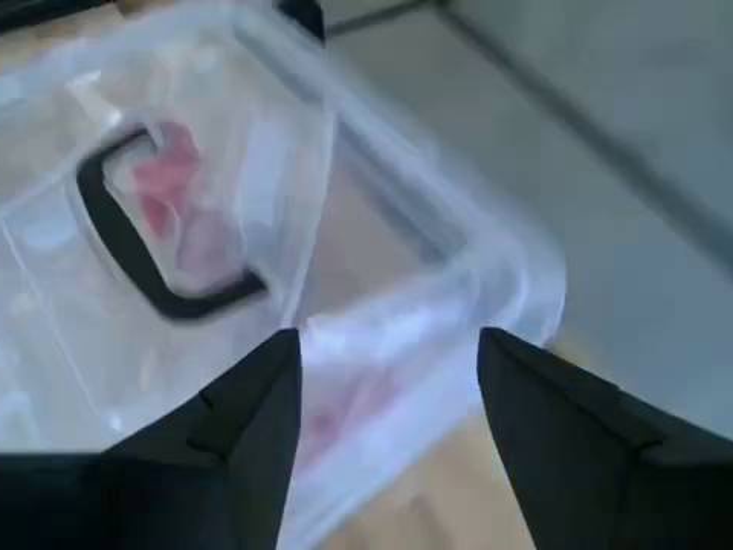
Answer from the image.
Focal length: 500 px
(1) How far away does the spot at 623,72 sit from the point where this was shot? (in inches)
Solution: 64.2 inches
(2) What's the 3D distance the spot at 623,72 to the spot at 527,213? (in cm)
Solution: 70.6 centimeters
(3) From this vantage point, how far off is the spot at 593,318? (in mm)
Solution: 1176 millimeters
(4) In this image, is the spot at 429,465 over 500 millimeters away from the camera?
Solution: No
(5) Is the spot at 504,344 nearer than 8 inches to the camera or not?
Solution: Yes
